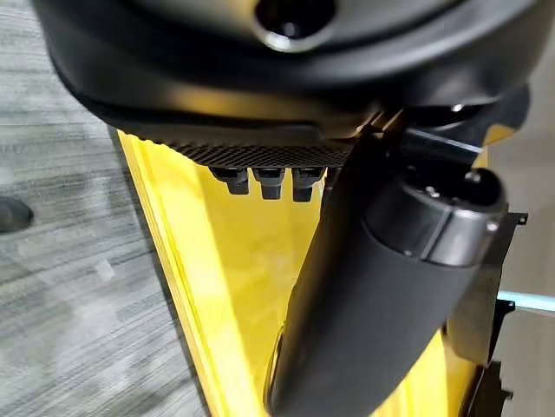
the point at column 79, row 159 minus the point at column 458, row 104 depth (mm): 445
the point at column 120, row 364 minus the point at column 277, row 157 depth (mm): 470
the point at column 171, row 380 minus the point at column 40, row 216 depth (mm): 173
